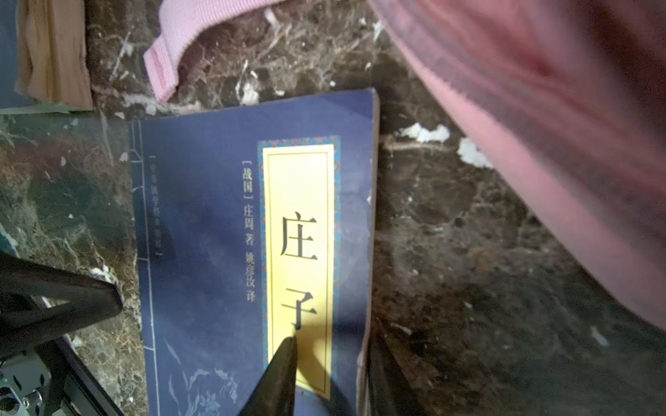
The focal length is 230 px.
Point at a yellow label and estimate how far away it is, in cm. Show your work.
Pixel: (299, 179)
Endpoints: (298, 146), (304, 388)
Size in the image = √((304 − 298)² + (388 − 146)²) = 242 px
Actual size ≈ 9.0 cm
Distance from the camera = focal length × actual size ÷ size in the image = 230 × 9.0 ÷ 242 = 8.6 cm
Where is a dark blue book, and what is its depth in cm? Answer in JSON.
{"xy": [255, 181], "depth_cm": 9.4}
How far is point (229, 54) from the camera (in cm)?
10.8
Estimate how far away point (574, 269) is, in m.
0.071
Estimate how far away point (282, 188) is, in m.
0.089
